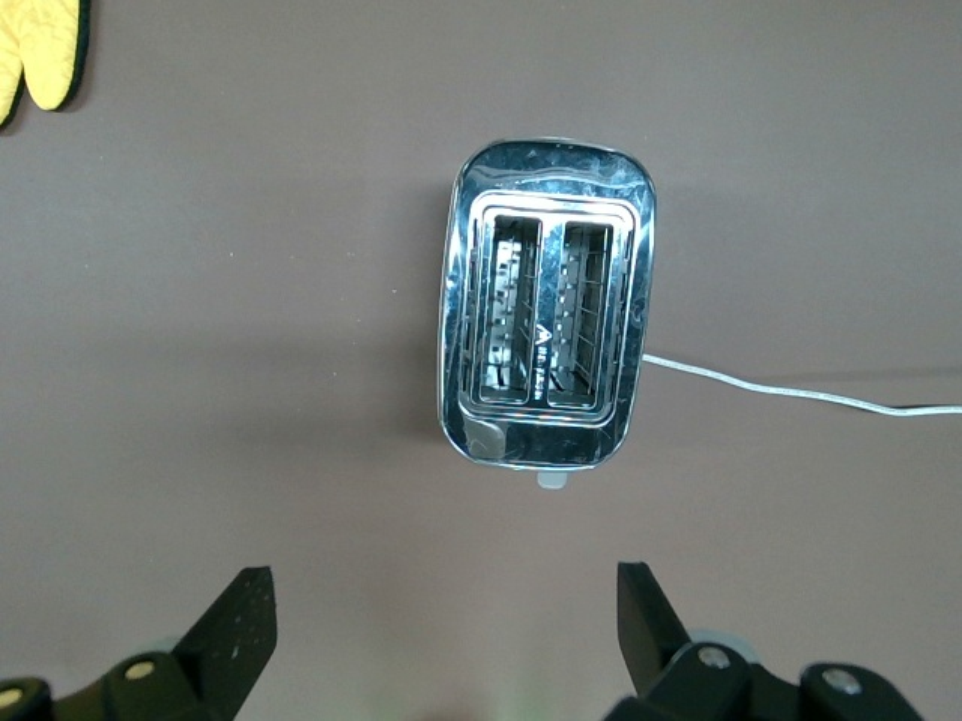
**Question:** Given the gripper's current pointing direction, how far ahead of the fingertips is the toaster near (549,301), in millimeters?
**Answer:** 279

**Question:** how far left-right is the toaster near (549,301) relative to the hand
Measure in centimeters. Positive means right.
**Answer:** 6.2

